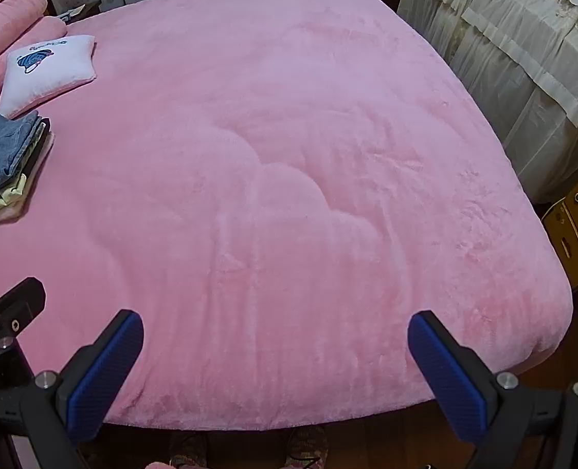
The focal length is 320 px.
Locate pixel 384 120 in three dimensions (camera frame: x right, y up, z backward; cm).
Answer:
(20.5, 23.9, -60.5)

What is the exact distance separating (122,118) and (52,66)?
46.5 centimetres

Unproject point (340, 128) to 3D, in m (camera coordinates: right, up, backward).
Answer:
(0.105, 0.215, -0.598)

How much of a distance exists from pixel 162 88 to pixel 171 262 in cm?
49.7

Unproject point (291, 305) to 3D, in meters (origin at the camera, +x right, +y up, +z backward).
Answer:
(0.004, -0.103, -0.437)

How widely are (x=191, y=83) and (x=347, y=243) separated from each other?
21.95 inches

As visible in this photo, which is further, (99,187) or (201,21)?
(201,21)

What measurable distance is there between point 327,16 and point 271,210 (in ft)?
2.67

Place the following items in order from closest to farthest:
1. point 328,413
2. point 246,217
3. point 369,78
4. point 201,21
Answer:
1. point 328,413
2. point 246,217
3. point 369,78
4. point 201,21

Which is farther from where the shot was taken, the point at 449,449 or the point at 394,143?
the point at 449,449

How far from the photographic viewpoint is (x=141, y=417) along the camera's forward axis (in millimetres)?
362

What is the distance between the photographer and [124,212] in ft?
1.68

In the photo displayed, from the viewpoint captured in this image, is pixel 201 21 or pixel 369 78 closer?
pixel 369 78

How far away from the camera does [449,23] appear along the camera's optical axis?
1.17 m

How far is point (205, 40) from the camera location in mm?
808

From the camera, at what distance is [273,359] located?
1.312 ft

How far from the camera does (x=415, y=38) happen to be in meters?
0.79

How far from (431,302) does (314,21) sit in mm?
924

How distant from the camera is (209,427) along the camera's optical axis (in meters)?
0.37

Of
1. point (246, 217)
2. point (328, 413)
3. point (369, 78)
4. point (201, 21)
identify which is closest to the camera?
point (328, 413)

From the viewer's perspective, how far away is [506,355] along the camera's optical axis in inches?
15.56

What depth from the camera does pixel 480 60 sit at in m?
1.04

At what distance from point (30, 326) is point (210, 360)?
1.163 feet
